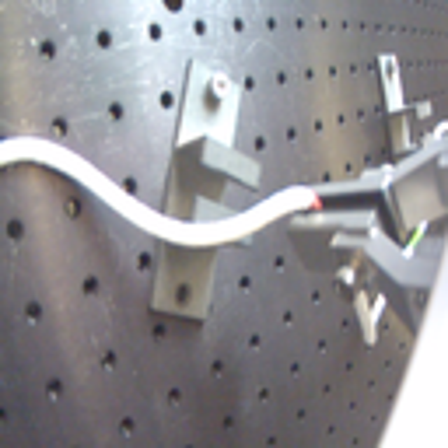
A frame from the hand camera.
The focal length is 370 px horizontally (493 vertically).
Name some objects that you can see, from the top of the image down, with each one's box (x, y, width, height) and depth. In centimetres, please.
- grey metal bracket: [378, 52, 52, 109]; 25.7 cm
- grey metal bracket: [150, 63, 112, 259]; 13.7 cm
- white cable: [0, 136, 318, 112]; 11.8 cm

